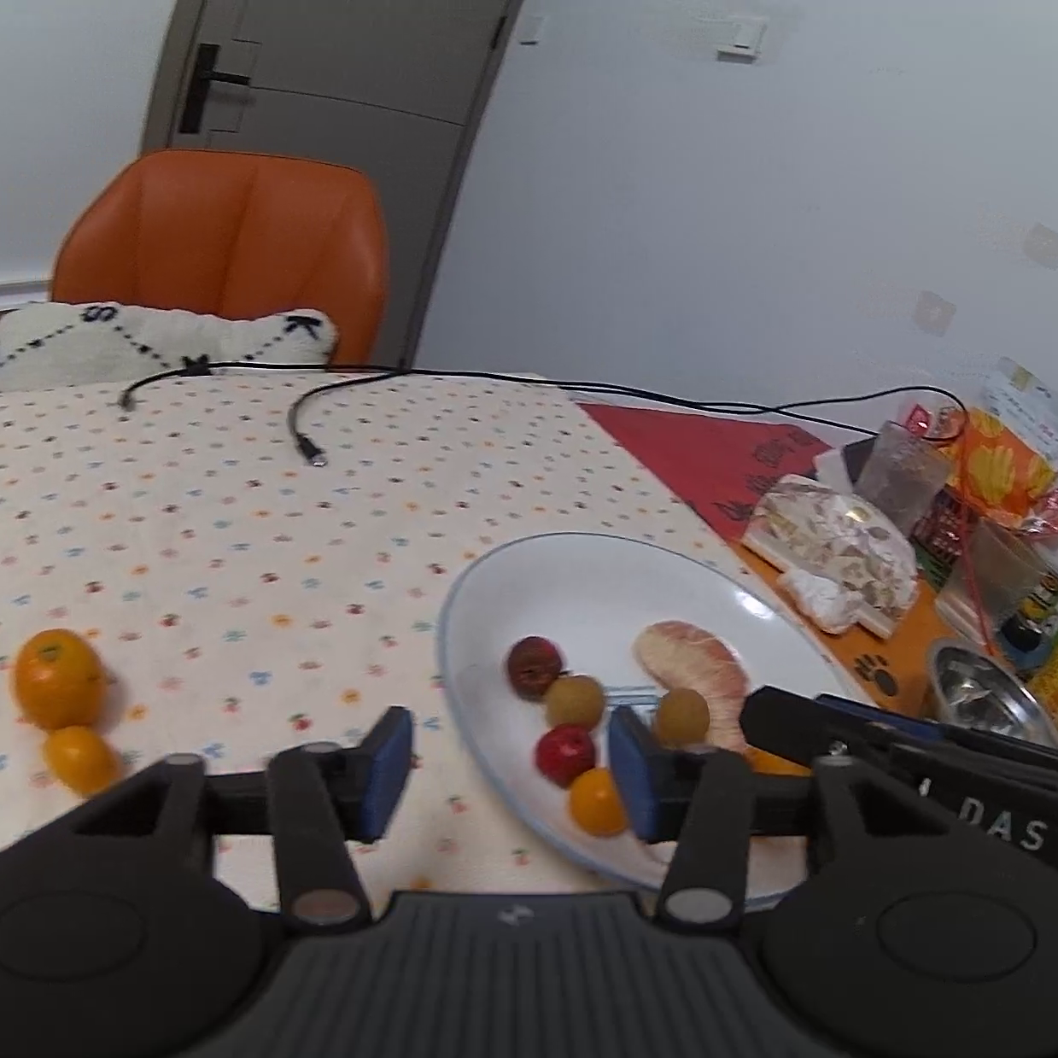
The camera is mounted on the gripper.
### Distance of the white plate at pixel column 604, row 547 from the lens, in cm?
33.3 cm

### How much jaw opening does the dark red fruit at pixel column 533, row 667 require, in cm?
2.3 cm

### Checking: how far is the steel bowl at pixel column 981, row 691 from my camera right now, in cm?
35.3 cm

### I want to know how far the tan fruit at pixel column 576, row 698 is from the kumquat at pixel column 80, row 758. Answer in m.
0.188 m

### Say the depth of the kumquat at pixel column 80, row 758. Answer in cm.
16.9 cm

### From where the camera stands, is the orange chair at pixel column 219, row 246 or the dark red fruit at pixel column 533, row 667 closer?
the dark red fruit

